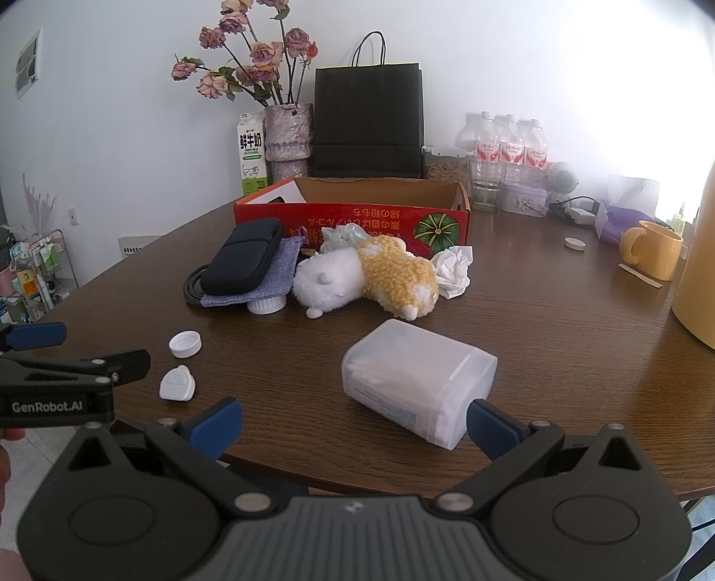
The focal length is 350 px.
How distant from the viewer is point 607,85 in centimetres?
58.9

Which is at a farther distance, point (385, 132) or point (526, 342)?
point (385, 132)

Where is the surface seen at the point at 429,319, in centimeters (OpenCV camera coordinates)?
(6.8, 2.7, 32.0)

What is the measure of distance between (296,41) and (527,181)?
62.1 cm

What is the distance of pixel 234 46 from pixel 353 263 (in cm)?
92.8

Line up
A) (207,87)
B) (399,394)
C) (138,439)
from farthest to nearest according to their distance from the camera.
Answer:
1. (207,87)
2. (399,394)
3. (138,439)

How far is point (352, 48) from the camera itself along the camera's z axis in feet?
2.429

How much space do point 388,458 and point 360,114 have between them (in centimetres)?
74.3

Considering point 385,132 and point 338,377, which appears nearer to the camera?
point 338,377

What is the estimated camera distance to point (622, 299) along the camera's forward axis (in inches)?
13.98

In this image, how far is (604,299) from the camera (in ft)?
1.160

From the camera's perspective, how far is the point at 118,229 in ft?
4.020

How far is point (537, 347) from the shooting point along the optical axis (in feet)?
0.907

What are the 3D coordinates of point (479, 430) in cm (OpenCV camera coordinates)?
(4.4, 5.0, 11.2)

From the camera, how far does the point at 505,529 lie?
43 mm

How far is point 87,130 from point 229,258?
4.657ft

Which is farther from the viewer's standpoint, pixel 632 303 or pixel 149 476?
pixel 632 303

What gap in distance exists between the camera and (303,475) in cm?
17.7

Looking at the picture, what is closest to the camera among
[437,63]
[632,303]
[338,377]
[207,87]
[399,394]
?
[399,394]

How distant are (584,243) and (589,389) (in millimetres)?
431

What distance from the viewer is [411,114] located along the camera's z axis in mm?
689

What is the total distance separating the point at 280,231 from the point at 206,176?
78.5 centimetres

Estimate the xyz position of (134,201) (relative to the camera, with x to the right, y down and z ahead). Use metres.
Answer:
(-0.881, -0.375, 1.135)
